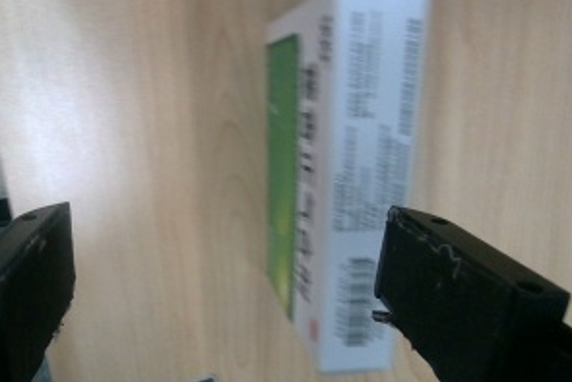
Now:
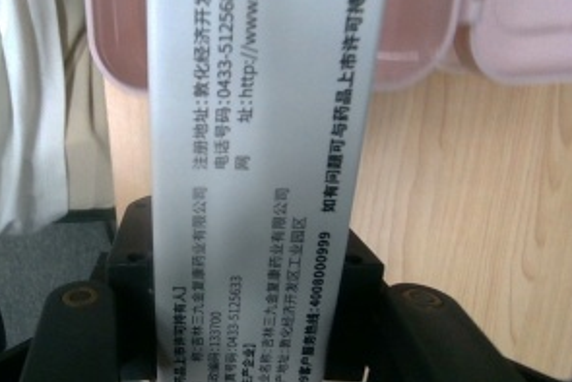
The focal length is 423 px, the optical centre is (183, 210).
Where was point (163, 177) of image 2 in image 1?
moved
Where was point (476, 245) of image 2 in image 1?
[532, 186]
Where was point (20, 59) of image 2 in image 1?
out of view
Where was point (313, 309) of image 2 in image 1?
moved
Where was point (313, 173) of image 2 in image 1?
moved
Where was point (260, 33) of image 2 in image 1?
moved
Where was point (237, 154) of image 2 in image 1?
moved
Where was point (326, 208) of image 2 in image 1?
moved
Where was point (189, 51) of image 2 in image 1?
moved
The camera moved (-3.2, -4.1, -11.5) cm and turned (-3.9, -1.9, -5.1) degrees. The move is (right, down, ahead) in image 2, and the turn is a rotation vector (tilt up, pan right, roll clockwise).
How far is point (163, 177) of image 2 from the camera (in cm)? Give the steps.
In image 1: it moved, so can't triangulate
Estimated depth ~ 6.4 cm
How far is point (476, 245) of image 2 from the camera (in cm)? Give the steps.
In image 1: (532, 186)
Lens distortion: small
Without the rotation = (532, 186) rotated by (3.9, 1.9, 5.1) degrees = (560, 189)
Disparity in x = 560 - 476 = 84 px
Pixels from centre = 560 - 183 = 377 px
Depth = (focal length * move right - pixels from centre * move ahead) / disparity = (423 * (-3.2) - 377 * (-11.5)) / 84 = (-1353.6 - (-4335.5)) / 84 = 2981.9 / 84 = 35.5 cm
